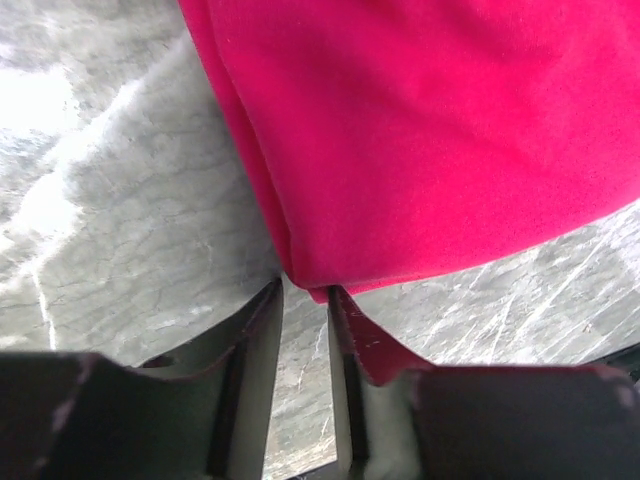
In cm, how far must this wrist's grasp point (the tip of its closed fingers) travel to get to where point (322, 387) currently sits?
9.1

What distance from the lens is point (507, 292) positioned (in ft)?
0.708

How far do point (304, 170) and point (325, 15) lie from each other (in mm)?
41

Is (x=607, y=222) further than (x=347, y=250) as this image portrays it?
Yes

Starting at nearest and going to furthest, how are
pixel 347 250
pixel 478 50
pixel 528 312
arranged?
pixel 478 50 < pixel 347 250 < pixel 528 312

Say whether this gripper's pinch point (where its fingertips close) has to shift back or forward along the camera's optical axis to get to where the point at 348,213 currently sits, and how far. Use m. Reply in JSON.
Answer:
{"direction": "back", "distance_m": 0.021}

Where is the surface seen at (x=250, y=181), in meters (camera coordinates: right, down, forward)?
(-0.020, -0.018, 0.116)

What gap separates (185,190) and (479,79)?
0.093m

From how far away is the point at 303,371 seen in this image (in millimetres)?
197

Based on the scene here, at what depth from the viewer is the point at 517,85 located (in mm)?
121

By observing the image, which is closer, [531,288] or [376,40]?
[376,40]

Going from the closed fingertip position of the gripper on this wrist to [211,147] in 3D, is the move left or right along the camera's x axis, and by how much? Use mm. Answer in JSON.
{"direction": "left", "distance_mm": 23}

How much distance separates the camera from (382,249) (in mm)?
138

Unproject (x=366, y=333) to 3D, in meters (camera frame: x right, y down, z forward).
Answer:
(0.011, 0.022, 0.093)

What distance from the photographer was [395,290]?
179 millimetres

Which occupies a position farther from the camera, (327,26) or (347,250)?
(347,250)

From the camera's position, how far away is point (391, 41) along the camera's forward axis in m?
0.102

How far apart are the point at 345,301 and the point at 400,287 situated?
2.56 inches

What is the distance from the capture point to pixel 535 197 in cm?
14.6

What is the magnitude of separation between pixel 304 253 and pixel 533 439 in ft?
0.351

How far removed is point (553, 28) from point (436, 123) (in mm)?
41

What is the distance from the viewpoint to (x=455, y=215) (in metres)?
0.140

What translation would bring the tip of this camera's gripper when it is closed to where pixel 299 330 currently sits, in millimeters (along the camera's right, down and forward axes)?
(-3, 21, 24)

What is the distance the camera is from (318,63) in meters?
0.100

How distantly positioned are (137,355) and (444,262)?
123mm

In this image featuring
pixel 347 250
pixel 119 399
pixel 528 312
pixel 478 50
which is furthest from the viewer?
pixel 528 312

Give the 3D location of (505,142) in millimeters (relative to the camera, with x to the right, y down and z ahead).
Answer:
(63, -34, 131)
